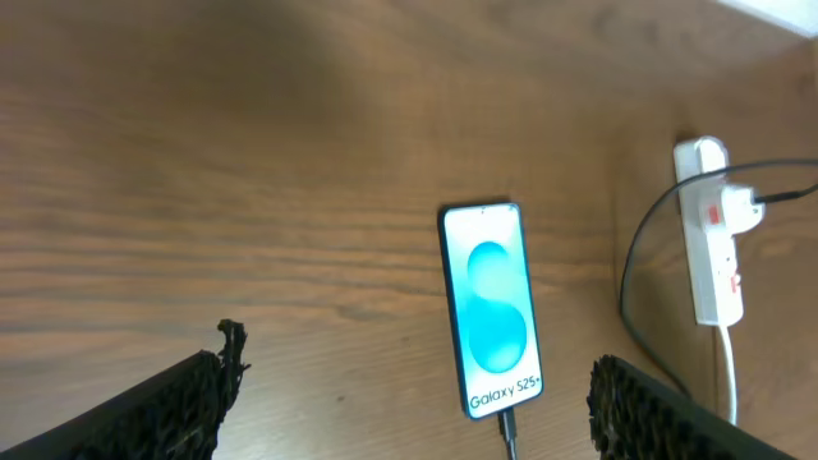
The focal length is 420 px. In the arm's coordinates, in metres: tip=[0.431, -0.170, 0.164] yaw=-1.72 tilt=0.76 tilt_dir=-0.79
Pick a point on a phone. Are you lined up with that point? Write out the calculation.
Phone: at (481, 229)
Spot straight below the gripper: (263, 317)
Offset right in the picture ≈ 0.151 m
Offset up in the picture ≈ 0.062 m
Picture right, in the arm's axes = (cos(yaw), sin(yaw)) = (cos(-1.72), sin(-1.72)) = (-0.149, -0.989)
Picture up, in the arm's axes = (-sin(yaw), cos(yaw)) = (0.989, -0.149)
Move = offset right × picture right + offset up × picture up = 0.151 × (-0.149, -0.989) + 0.062 × (0.989, -0.149) = (0.039, -0.159) m
Goal = tip + move = (0.431, -0.170) + (0.039, -0.159) = (0.470, -0.329) m
Distance to move = √(0.039² + (-0.159)²) = 0.164 m
Lined up (within 0.02 m)? 0.164 ≥ 0.02, so no
